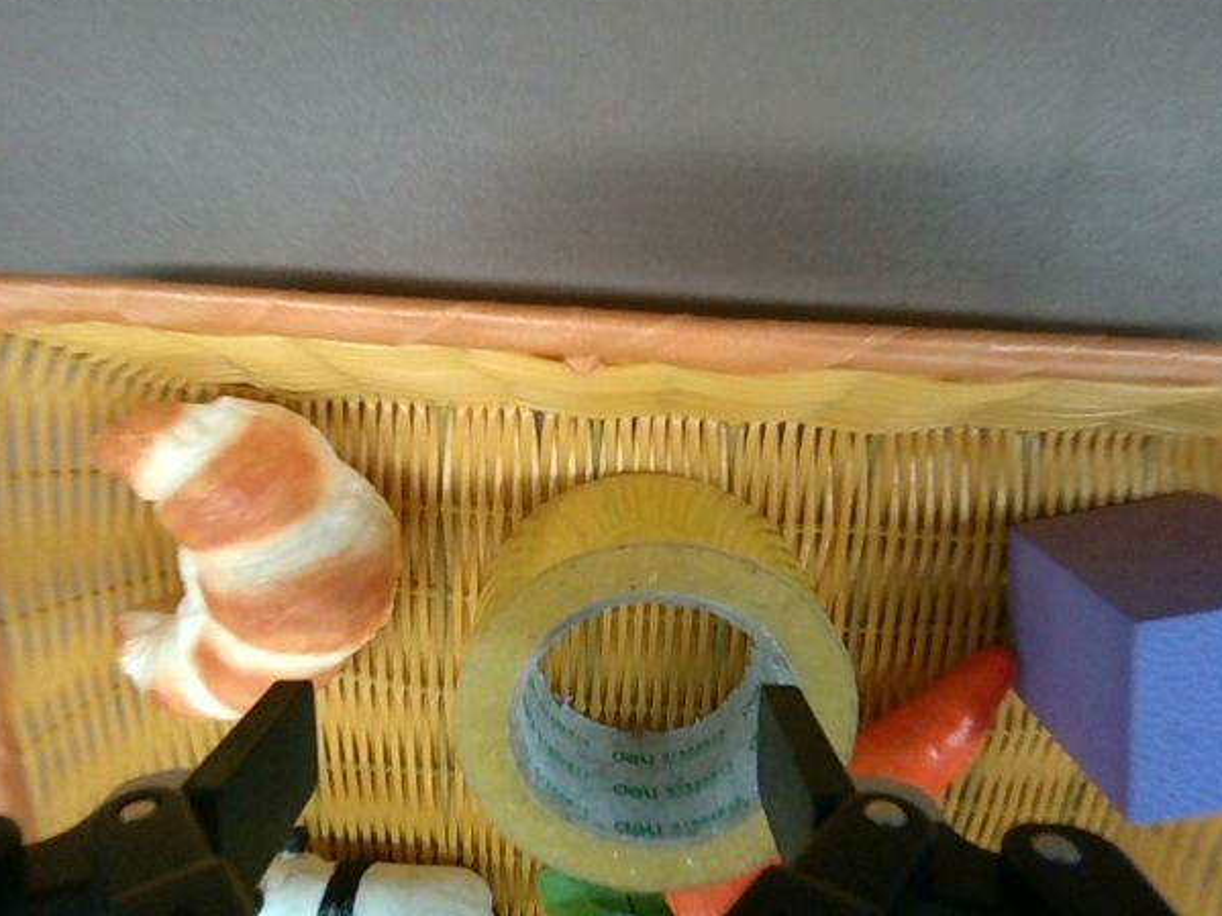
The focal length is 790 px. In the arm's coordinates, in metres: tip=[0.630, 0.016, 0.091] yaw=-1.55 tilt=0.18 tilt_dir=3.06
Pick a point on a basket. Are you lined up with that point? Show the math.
Basket: pixel (890, 445)
Spot straight below the gripper: (549, 626)
Gap right in the image ≈ 0.103 m
Gap up in the image ≈ 0.036 m
Image right, in the arm's axes = (cos(yaw), sin(yaw)) = (cos(-1.55), sin(-1.55)) = (0.021, -1.000)
Image up, in the arm's axes = (-sin(yaw), cos(yaw)) = (1.000, 0.021)
Move = gap right × image right + gap up × image up = 0.103 × (0.021, -1.000) + 0.036 × (1.000, 0.021) = (0.038, -0.102) m
Goal = tip + move = (0.630, 0.016) + (0.038, -0.102) = (0.668, -0.086) m
Distance to move = √(0.038² + (-0.102)²) = 0.109 m
Lined up (within 0.02 m)? 0.109 ≥ 0.02, so no
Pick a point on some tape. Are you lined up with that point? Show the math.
Tape: pixel (641, 812)
Spot straight below the gripper: (549, 626)
Gap right in the image ≈ 0.026 m
Gap up in the image ≈ -0.072 m
Image right, in the arm's axes = (cos(yaw), sin(yaw)) = (cos(-1.55), sin(-1.55)) = (0.021, -1.000)
Image up, in the arm's axes = (-sin(yaw), cos(yaw)) = (1.000, 0.021)
Move = gap right × image right + gap up × image up = 0.026 × (0.021, -1.000) + (-0.072) × (1.000, 0.021) = (-0.071, -0.028) m
Goal = tip + move = (0.630, 0.016) + (-0.071, -0.028) = (0.559, -0.012) m
Distance to move = √((-0.071)² + (-0.028)²) = 0.076 m
Lined up (within 0.02 m)? 0.076 ≥ 0.02, so no
